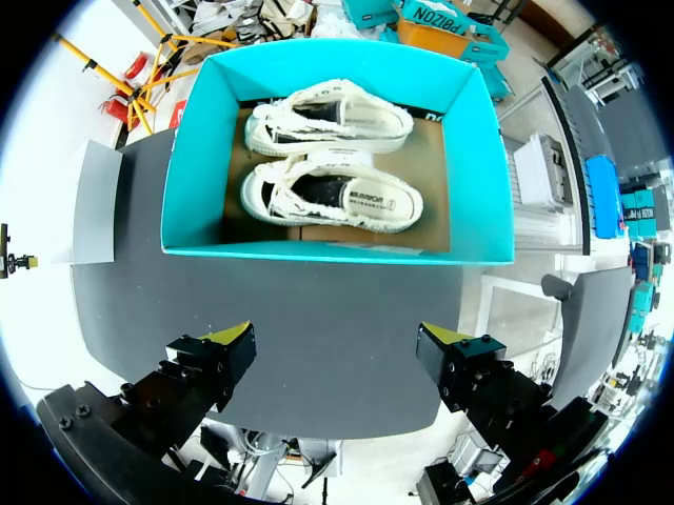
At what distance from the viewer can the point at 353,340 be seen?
1.153 ft

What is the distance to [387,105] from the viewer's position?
290 mm

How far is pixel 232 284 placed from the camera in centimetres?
34.8

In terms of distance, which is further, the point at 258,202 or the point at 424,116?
the point at 424,116

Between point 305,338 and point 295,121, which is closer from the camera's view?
point 295,121

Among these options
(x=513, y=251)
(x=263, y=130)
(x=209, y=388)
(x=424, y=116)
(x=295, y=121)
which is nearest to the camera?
(x=209, y=388)

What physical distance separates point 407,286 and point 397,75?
1.112 feet

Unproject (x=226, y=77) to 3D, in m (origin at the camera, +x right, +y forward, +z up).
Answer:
(-0.181, 0.245, 0.281)

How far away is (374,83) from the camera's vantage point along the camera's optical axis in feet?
0.901

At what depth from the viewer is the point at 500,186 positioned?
210mm

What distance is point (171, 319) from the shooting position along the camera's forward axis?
34.7 cm

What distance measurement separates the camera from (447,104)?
0.959 feet

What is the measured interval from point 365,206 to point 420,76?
0.749 feet

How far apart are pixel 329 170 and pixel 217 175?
0.603ft

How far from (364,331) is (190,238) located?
0.991 ft

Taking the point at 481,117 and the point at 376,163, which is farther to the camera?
the point at 376,163

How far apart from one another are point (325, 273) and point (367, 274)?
65 millimetres

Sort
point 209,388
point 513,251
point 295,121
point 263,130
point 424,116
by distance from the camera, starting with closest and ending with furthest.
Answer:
point 209,388
point 513,251
point 295,121
point 263,130
point 424,116

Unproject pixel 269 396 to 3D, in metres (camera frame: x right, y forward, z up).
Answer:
(-0.135, 0.351, -0.285)

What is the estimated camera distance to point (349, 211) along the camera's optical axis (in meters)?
0.258

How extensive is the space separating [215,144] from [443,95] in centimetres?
37.7

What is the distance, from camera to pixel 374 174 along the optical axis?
0.894 feet

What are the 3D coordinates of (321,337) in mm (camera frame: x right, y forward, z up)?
(-28, 351, -145)
